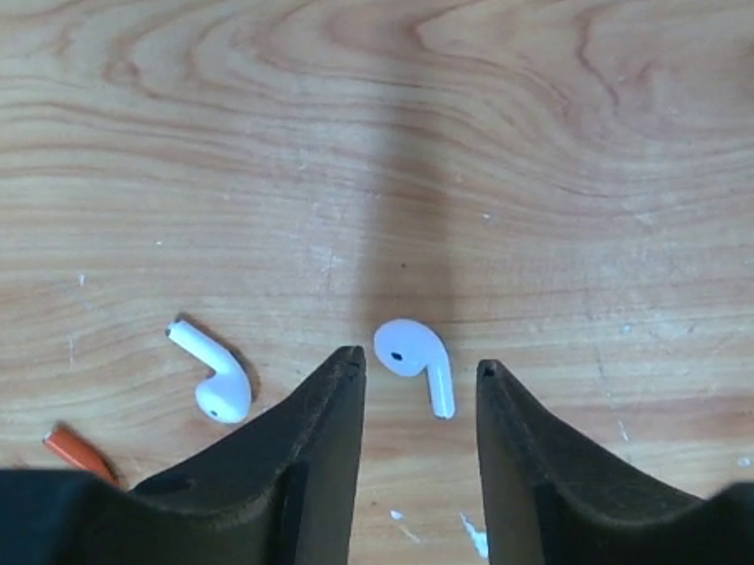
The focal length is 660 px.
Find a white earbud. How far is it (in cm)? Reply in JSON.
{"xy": [410, 348], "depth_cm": 18.1}
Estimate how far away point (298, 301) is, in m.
0.18
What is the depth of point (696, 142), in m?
0.16
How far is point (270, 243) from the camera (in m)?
0.17
